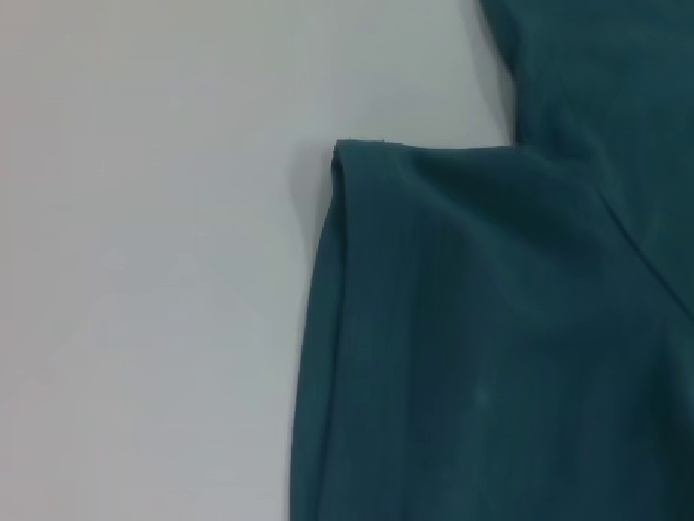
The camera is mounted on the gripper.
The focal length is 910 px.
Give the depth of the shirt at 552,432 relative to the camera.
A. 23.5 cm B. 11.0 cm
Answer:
A
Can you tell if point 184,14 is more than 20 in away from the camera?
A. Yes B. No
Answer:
B
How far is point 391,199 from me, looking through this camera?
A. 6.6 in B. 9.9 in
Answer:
B
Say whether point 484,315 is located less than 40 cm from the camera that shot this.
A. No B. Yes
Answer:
B
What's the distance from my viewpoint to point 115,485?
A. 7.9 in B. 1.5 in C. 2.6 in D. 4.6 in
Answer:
A
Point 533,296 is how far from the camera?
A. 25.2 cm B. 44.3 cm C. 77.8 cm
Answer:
A
